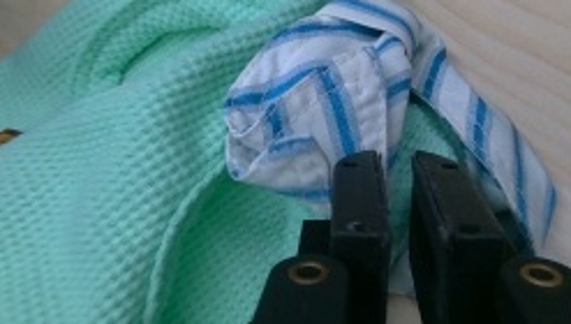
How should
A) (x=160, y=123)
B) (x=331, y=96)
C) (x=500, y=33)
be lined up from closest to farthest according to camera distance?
1. (x=331, y=96)
2. (x=160, y=123)
3. (x=500, y=33)

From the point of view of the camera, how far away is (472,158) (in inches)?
4.16

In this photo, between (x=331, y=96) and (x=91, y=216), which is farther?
(x=91, y=216)

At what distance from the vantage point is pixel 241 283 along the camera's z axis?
10.8cm

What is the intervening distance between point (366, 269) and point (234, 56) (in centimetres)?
6.5

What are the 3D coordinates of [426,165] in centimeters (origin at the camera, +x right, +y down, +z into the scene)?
(2.6, 0.1, 9.0)

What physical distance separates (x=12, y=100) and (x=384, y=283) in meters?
0.148

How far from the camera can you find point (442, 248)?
7.0cm

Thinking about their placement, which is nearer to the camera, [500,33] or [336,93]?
[336,93]

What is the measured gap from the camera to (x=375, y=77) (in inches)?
4.05

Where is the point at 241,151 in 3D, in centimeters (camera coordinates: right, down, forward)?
(-0.8, -0.2, 10.0)

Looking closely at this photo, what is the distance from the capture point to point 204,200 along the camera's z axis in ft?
0.348

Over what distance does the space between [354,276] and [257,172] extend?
33 mm

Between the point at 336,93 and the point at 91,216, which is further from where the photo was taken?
the point at 91,216

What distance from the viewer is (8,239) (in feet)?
0.440

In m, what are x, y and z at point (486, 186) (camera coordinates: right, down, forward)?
(0.043, 0.005, 0.102)

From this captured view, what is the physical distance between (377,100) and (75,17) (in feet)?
0.357

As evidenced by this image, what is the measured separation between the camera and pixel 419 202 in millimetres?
85

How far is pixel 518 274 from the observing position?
0.065 m

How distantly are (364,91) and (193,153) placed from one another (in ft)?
0.122

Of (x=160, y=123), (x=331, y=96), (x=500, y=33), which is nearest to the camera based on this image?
(x=331, y=96)

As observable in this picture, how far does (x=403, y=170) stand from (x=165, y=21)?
0.089 m

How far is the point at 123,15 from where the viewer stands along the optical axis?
0.158 meters
